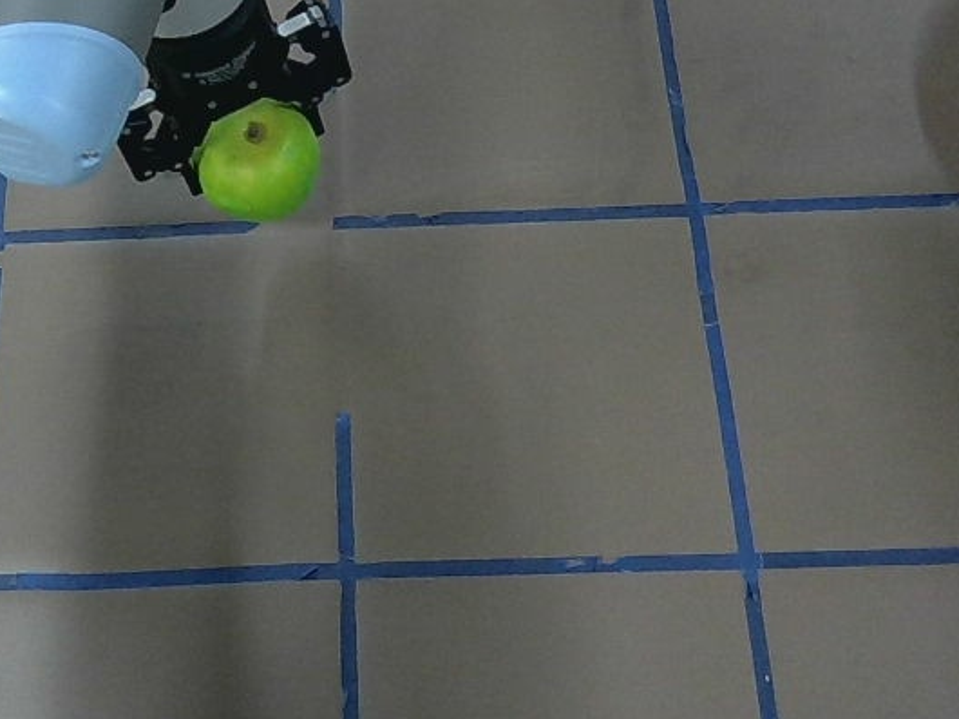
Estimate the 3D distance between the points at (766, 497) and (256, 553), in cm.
32.2
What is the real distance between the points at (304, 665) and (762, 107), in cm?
50.0
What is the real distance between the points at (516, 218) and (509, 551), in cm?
22.9
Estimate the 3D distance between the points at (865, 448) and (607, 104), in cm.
29.0
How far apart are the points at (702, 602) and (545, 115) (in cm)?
34.8
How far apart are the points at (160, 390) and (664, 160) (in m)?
0.388
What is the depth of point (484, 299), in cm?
85.7
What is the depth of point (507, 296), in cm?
85.9
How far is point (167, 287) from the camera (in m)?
0.872
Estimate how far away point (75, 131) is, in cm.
48.3
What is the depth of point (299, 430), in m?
0.827
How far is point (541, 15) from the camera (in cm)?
94.6
